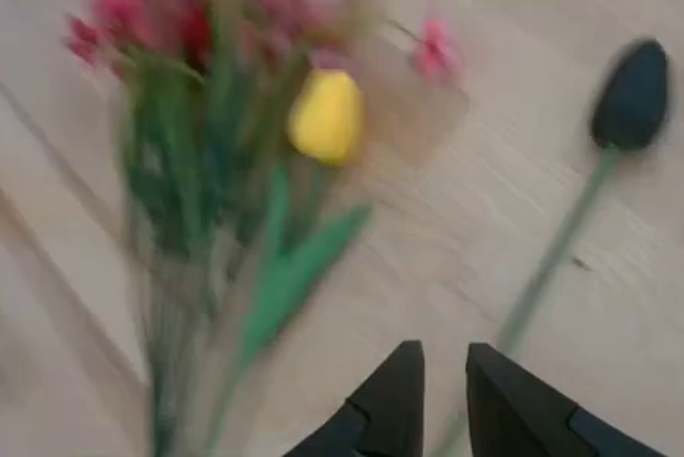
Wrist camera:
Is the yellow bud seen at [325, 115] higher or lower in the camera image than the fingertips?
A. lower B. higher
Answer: B
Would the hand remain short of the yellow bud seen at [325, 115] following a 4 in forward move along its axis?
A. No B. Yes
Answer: B
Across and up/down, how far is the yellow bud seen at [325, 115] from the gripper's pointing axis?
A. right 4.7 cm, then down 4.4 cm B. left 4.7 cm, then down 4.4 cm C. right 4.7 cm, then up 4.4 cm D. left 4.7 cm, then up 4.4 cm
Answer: D
